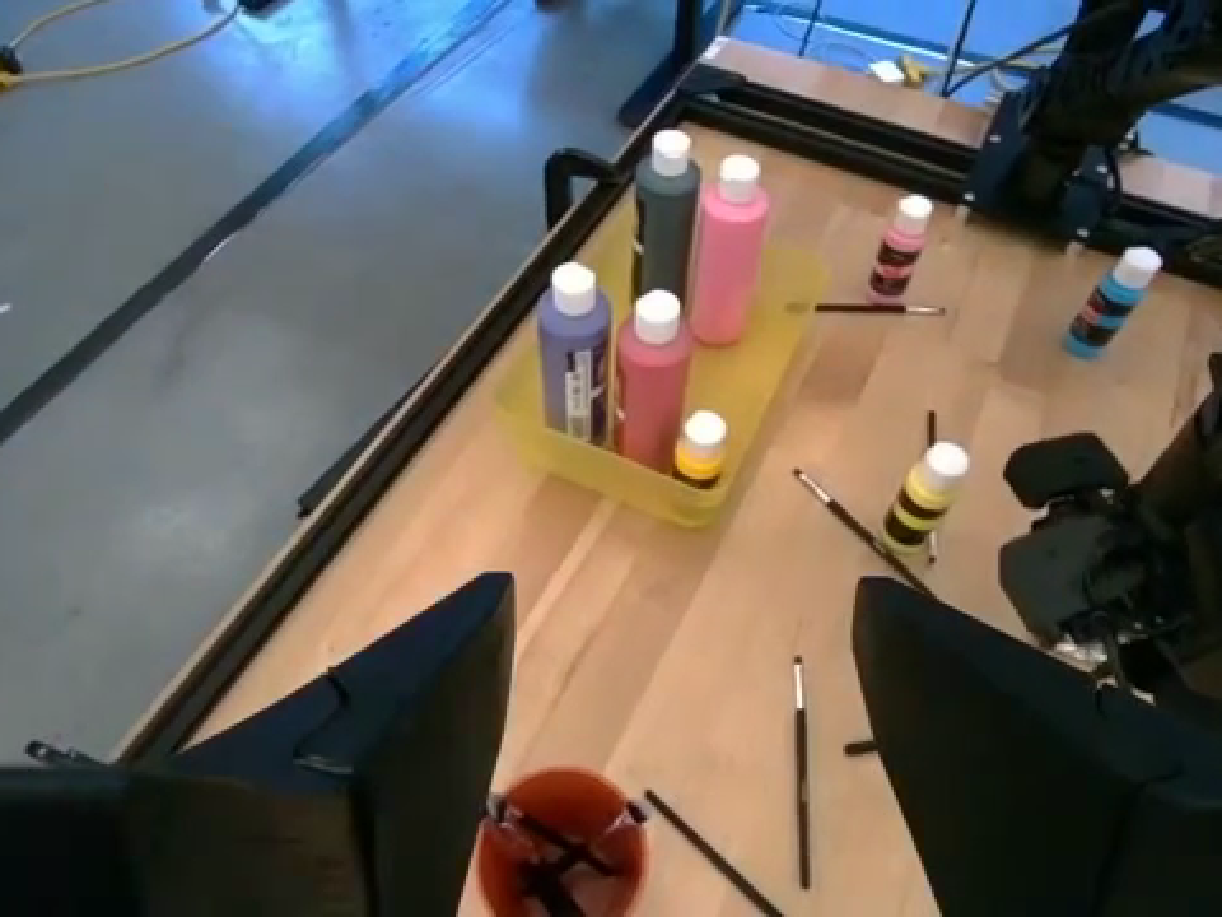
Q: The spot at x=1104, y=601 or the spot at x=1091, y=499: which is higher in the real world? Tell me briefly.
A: Of the spot at x=1104, y=601 and the spot at x=1091, y=499, the spot at x=1104, y=601 is higher.
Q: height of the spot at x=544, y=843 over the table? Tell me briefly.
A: Relative to the table, the height of the spot at x=544, y=843 is 7.7 cm.
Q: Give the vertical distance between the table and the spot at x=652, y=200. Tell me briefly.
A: Relative to the table, the height of the spot at x=652, y=200 is 12.3 cm.
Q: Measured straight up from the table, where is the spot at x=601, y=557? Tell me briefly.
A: Measured up from the table, the spot at x=601, y=557 is at 0.0 cm.
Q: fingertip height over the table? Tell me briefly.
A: To bring its tips level with the table, the hand must descend 43.0 cm.
